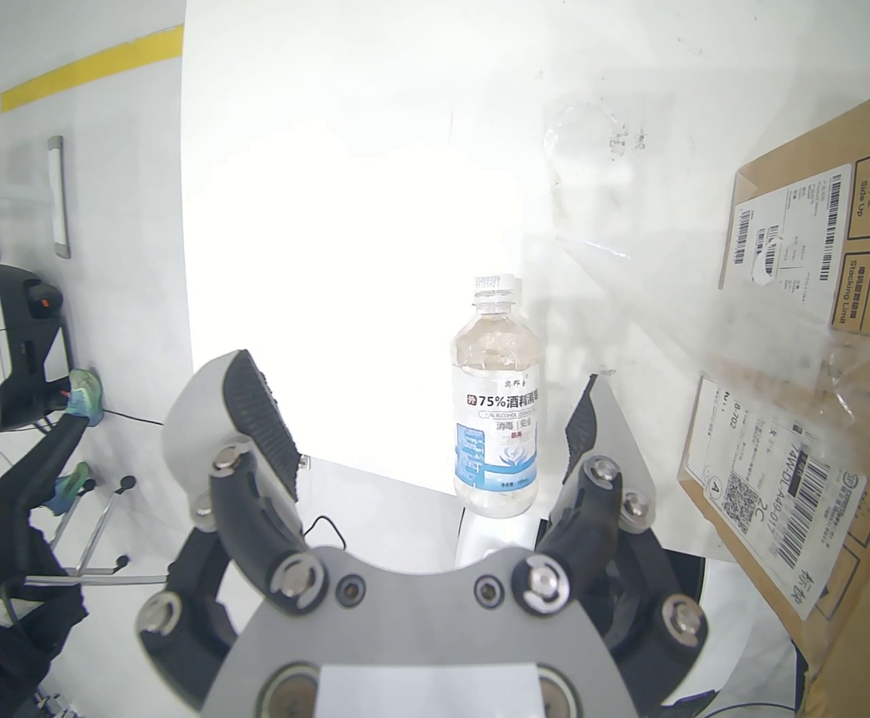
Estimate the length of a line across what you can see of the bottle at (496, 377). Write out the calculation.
Actual span ≈ 17.4 cm
Endpoints: (496, 275), (496, 517)
Apparent span = 517 - 275 = 242 px
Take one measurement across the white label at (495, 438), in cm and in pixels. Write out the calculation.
Actual span ≈ 8.8 cm
Endpoints: (495, 370), (495, 491)
Apparent span = 491 - 370 = 121 px
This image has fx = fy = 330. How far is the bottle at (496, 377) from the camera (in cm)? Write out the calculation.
Depth = focal length × actual span / apparent span = 330 × 17.4 / 242 = 23.7 cm
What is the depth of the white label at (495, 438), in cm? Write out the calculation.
Depth = focal length × actual span / apparent span = 330 × 8.8 / 121 = 24.0 cm
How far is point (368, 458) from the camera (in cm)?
33.8
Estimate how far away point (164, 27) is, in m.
0.926
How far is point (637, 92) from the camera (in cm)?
20.7
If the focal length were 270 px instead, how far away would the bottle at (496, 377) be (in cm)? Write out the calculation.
Depth = focal length × actual span / apparent span = 270 × 17.4 / 242 = 19.4 cm
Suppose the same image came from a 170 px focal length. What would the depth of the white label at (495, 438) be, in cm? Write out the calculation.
Depth = focal length × actual span / apparent span = 170 × 8.8 / 121 = 12.4 cm
